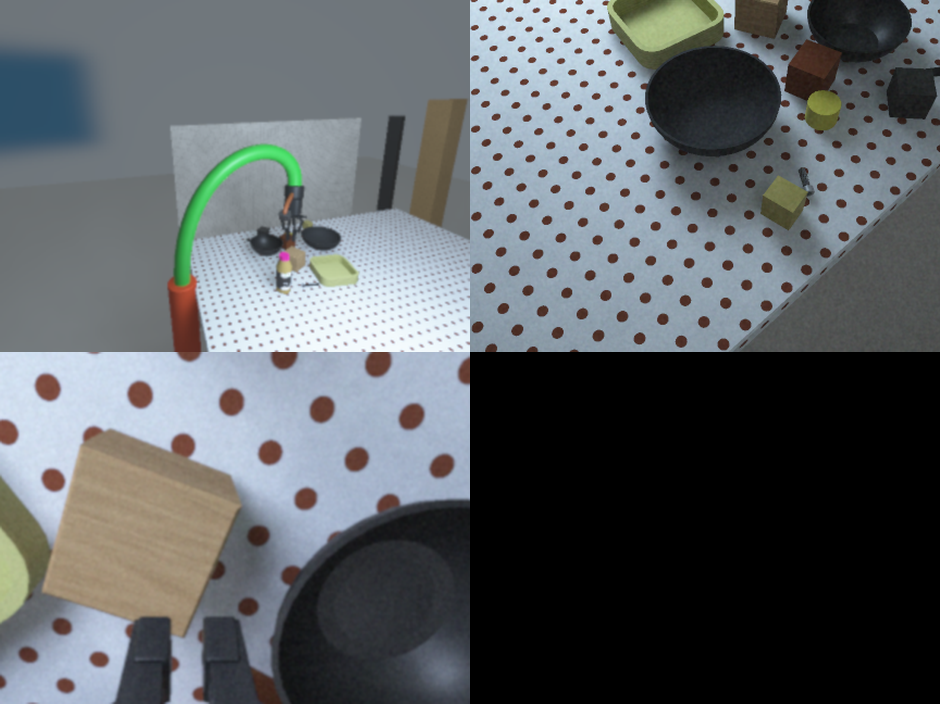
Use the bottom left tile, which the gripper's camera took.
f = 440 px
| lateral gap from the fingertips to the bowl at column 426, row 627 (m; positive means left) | -0.12 |
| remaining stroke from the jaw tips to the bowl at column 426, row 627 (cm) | 7 |
